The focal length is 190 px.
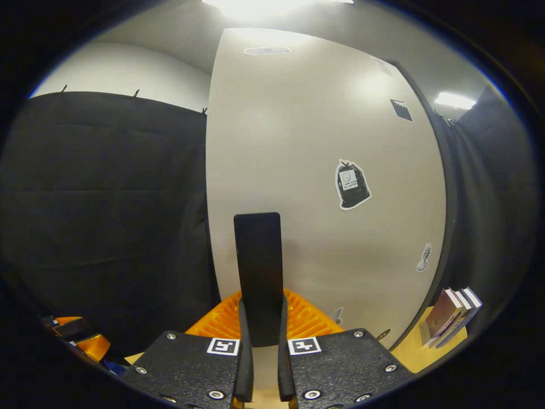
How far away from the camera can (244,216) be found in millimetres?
119

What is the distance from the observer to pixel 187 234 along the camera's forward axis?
1.070 metres

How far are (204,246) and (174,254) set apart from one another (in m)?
0.239

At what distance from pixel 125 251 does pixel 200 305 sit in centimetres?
66.7

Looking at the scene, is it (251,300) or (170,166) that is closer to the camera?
(251,300)

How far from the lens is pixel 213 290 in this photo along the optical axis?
44.41 inches

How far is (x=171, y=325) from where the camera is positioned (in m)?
0.773

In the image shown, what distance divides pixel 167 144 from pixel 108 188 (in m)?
0.533

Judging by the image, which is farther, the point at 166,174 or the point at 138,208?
the point at 166,174

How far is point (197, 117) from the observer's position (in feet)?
4.124

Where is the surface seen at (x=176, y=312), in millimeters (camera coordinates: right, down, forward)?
(-605, 779, 842)

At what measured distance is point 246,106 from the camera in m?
0.176

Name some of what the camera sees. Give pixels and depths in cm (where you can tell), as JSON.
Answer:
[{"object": "books", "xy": [453, 315]}, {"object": "sticker", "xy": [351, 184]}, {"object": "black door handle", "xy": [258, 272], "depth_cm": 11.4}]

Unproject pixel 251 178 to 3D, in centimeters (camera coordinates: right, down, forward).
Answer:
(-2.0, -2.9, 17.1)

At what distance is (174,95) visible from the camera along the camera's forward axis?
134.0cm

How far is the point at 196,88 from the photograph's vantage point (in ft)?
5.379

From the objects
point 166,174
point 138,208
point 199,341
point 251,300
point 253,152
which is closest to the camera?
point 199,341

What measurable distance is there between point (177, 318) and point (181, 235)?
653mm
